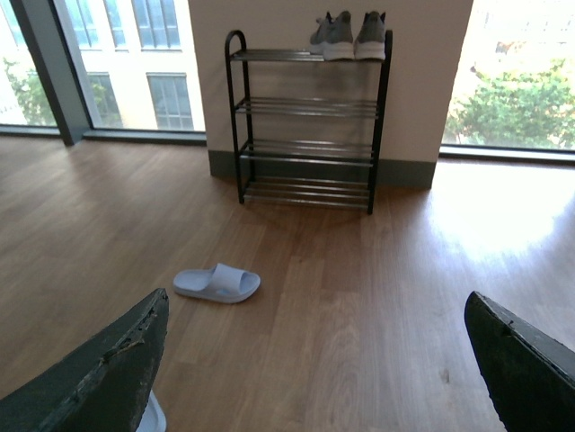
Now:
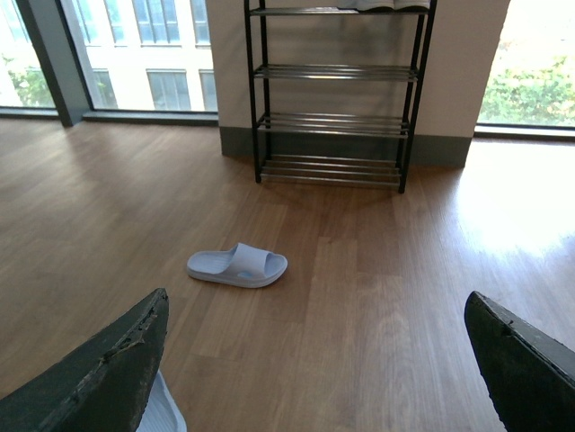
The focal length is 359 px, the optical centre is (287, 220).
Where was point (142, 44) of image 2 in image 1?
[142, 48]
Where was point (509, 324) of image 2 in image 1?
on the gripper
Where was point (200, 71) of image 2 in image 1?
hidden
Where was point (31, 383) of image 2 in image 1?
on the gripper
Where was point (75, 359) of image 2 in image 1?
on the gripper
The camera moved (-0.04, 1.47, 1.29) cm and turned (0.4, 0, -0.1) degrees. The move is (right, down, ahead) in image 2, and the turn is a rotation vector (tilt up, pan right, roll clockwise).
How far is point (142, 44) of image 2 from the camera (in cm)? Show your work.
Same point in image 1: (142, 48)
Lens distortion: small
Corrected for the turn = (142, 48) rotated by (-0.4, 0, 0.1) degrees = (143, 51)
Parallax in y = 51 - 44 = 7 px, too small to triangulate
Depth by eye: about 169.5 cm
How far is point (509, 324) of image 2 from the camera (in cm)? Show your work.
Same point in image 1: it moves with the camera, so can't triangulate
Depth by eye: about 8.2 cm
